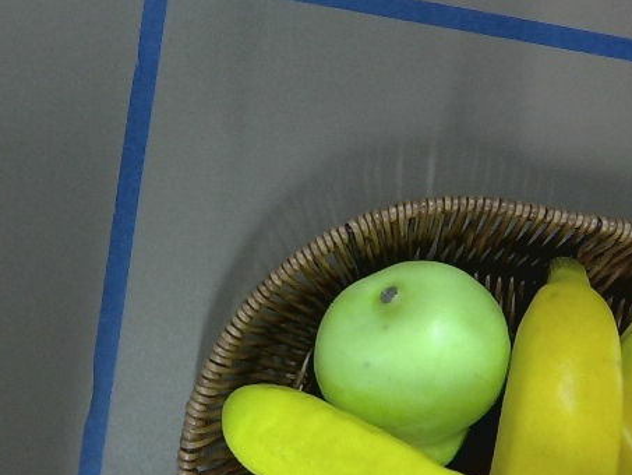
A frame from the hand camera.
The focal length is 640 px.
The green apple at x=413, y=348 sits 9.3 inches from the camera.
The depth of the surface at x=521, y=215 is 10.1 inches.
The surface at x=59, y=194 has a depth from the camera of 11.0 inches.
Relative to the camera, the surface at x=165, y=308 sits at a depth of 11.5 inches.
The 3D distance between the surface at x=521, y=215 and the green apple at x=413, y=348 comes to 2.8 inches.
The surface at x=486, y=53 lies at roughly 11.5 inches from the camera.
